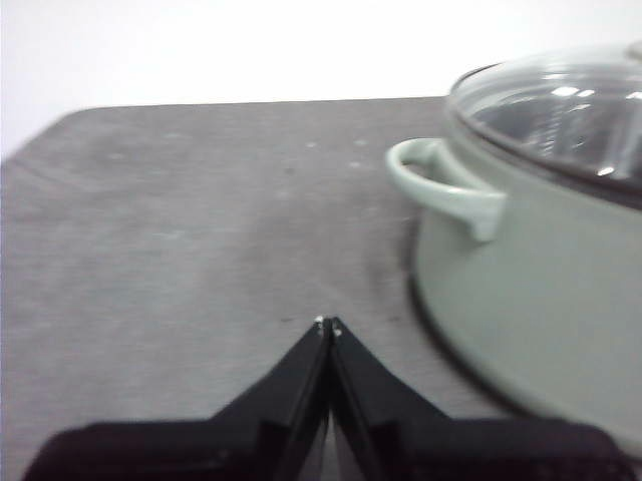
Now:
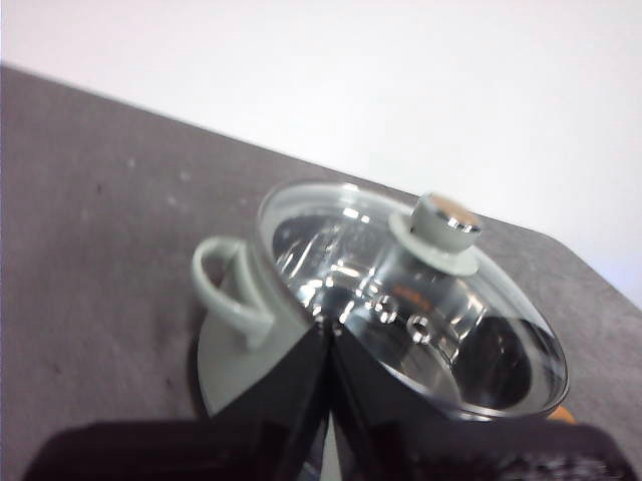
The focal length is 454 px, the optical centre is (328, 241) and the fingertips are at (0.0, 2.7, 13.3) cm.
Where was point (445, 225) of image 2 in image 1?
out of view
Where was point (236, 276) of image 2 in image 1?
[442, 168]
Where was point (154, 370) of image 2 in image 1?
[377, 309]
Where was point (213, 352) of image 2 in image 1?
[436, 263]
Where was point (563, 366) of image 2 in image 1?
out of view
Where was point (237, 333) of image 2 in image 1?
[458, 221]
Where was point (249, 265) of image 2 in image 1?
[454, 153]
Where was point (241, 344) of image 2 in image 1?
[466, 235]
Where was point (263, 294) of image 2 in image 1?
[481, 173]
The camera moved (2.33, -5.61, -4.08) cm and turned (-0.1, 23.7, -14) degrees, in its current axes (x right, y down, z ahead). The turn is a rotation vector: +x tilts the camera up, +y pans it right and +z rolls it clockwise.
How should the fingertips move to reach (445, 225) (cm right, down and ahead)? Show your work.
Same point in image 1: out of view, so can't triangulate
Depth ≈ 29.0 cm
Right of the camera = (x - centre x) × depth / focal length = (445 - 328) × 29.0 / 454 = 7.5 cm
Down from the camera = (y - centre y) × depth / focal length = (225 - 241) × 29.0 / 454 = -1.0 cm
Offset = (right, down, depth) - fingertips = (7.5, -1.0, 29.0) - (0.0, 2.7, 13.3) = (7.5, -3.7, 15.7) cm
Between the fingers? no
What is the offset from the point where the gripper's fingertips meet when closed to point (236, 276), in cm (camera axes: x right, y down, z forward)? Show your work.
Same point in image 1: (442, 168)
Lens distortion: small
Corrected for the turn = (442, 168) rotated by (0.1, -23.7, 14) degrees = (267, 175)
Parallax in y = 175 - 276 = -101 px
Pixels from centre = 175 - 241 = -66 px
Depth = (focal length × move down - pixels from centre × move ahead) / parallax = (454 × (-5.61) - (-66) × (-4.08)) / (-101) = (-2546.94 - 269.28) / (-101) = -2816.22 / (-101) = 27.9 cm
Right of the camera = (x - centre x) × depth / focal length = (236 - 328) × 27.9 / 454 = -5.7 cm
Down from the camera = (y - centre y) × depth / focal length = (276 - 241) × 27.9 / 454 = 2.2 cm
Offset = (right, down, depth) - fingertips = (-5.7, 2.2, 27.9) - (0.0, 2.7, 13.3) = (-5.7, -0.5, 14.6) cm
Between the fingers? no
